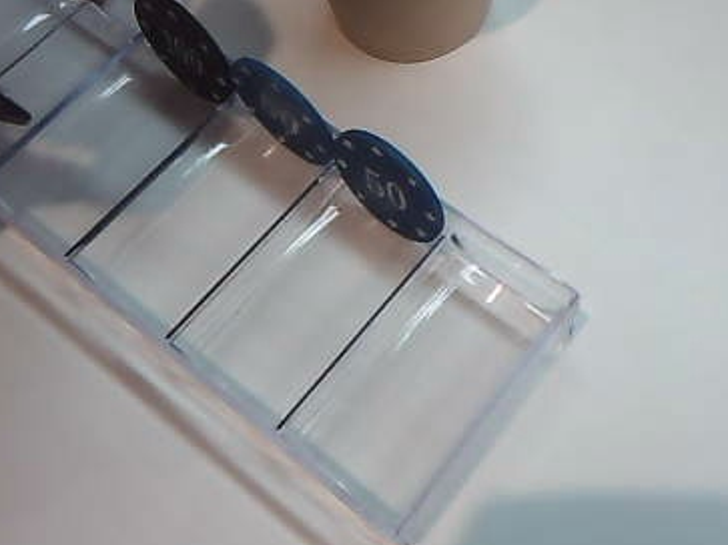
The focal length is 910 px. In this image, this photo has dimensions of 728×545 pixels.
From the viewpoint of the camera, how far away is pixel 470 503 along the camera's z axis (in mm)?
232

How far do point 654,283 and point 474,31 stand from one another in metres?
0.10

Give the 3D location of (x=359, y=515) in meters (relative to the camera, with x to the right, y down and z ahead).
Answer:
(-0.001, 0.061, 0.235)

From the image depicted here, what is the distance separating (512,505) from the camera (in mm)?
230

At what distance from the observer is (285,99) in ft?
0.82

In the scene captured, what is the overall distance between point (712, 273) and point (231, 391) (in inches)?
5.31

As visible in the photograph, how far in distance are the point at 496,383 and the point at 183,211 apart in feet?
0.35

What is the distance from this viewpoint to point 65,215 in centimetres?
28.6

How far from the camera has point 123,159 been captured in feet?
0.96

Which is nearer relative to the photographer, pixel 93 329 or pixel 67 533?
pixel 67 533

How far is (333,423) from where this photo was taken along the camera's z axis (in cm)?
24.6

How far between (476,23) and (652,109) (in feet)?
0.20

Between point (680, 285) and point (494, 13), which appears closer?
point (680, 285)

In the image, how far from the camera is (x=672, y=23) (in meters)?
0.28

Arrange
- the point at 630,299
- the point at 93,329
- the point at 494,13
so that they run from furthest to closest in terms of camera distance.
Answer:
the point at 494,13, the point at 93,329, the point at 630,299

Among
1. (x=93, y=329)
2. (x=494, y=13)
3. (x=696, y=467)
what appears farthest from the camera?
(x=494, y=13)

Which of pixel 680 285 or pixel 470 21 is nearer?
pixel 680 285

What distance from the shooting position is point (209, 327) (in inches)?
10.39

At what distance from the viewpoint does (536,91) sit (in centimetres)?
27.8

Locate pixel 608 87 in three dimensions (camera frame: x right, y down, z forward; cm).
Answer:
(7.6, -5.8, 27.4)

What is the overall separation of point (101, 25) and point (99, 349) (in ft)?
0.38

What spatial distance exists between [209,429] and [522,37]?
15.3cm

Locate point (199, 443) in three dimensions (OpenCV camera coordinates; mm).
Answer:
(-43, 45, 251)
